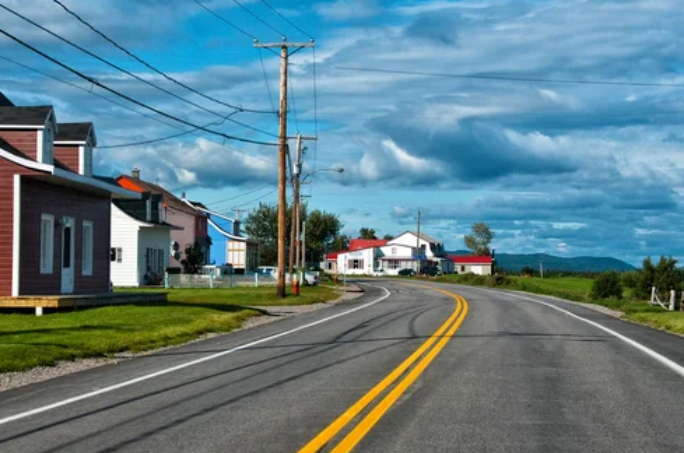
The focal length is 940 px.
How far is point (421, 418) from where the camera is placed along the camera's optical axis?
946 cm

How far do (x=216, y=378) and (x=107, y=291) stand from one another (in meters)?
23.0

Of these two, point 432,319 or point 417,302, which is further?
point 417,302

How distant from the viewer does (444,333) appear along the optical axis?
21178 mm

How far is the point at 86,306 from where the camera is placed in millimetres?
27962

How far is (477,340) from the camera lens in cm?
1927

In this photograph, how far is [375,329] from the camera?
2280cm

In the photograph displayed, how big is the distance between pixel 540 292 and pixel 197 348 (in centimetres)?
4815

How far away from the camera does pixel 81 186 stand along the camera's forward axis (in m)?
30.7

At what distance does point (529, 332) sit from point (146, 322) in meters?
9.37

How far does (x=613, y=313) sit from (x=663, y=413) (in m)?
26.1

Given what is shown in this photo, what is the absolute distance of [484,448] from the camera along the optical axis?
8.01 meters

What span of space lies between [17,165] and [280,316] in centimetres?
937

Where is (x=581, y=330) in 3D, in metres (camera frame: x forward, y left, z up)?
(23.45, -5.97, -2.60)

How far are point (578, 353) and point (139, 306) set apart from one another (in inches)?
632

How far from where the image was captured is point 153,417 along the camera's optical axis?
9672 mm

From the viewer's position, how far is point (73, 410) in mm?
10261

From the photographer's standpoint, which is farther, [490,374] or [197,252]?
[197,252]

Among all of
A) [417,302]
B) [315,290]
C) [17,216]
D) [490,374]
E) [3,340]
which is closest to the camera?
[490,374]

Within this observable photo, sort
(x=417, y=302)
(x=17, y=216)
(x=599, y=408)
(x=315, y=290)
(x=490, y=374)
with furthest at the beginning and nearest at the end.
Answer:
(x=315, y=290)
(x=417, y=302)
(x=17, y=216)
(x=490, y=374)
(x=599, y=408)

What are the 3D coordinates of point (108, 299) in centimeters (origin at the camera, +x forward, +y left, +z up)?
(2935, 737, -232)

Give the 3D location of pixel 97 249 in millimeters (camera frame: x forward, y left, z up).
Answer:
(33757, 8884, -838)
